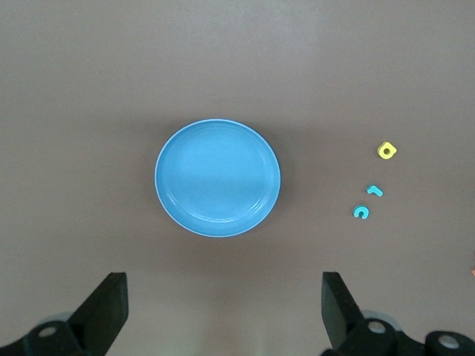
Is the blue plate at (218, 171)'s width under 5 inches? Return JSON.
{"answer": false}
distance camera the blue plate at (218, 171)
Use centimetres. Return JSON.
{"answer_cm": 54.2}
